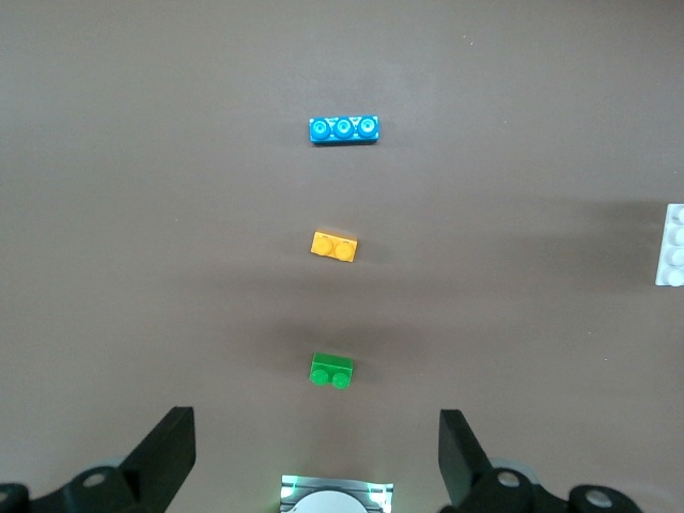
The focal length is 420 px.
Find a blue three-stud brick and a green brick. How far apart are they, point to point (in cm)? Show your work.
Blue three-stud brick: at (345, 128), depth ≈ 55.8 cm
Green brick: at (331, 369), depth ≈ 63.3 cm
Offset in the image plane ≈ 34.4 cm
Depth offset = 63.3 − 55.8 = 7.5 cm
Straight-line distance = √(offset in the image plane² + depth offset²) = √(34.4² + 7.5²) = 35.2 cm
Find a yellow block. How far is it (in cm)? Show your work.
Position in the image: (328, 245)
Edges: (313, 241), (355, 251)
Size in the image = √((355 − 313)² + (251 − 241)²) = 43 px
True size ≈ 6.1 cm
Distance = focal length × true size / size in the image = 420 × 6.1 / 43 = 59.6 cm
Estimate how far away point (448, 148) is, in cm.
60.2
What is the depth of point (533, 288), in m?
0.646
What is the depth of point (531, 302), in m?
0.651
